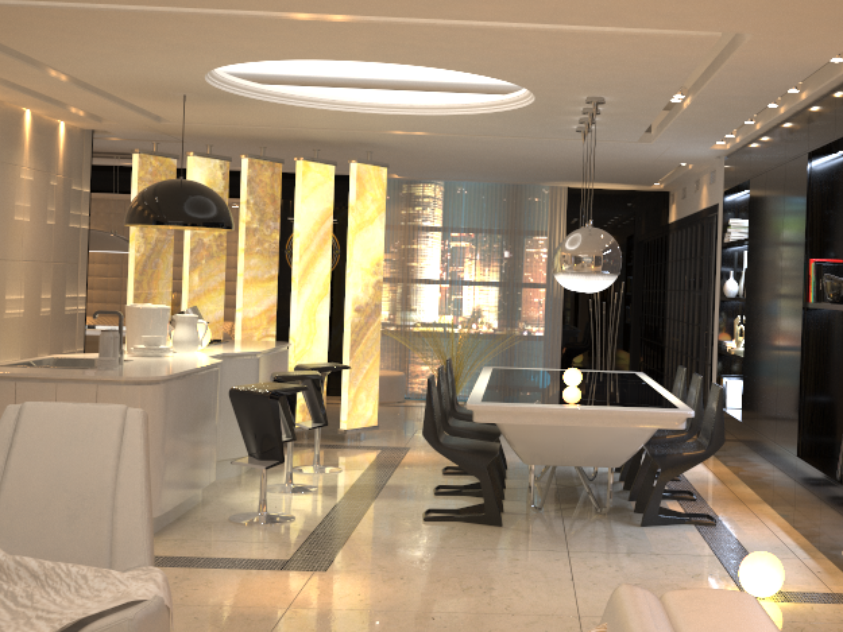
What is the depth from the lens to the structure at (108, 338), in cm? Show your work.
Opposite edges: (106, 309), (110, 366)
Real span across the view ≈ 32.7 cm
Apparent span = √((110 − 106)² + (366 − 309)²) = 57 px
Focal length ≈ 1200 px
Distance = focal length × real span / apparent span = 1200 × 32.7 / 57 = 688.4 cm
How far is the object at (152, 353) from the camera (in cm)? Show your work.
Opposite edges: (131, 353), (173, 353)
Real span across the view ≈ 27.1 cm
Apparent span = 173 − 131 = 42 px
Distance = focal length × real span / apparent span = 1200 × 27.1 / 42 = 774.3 cm
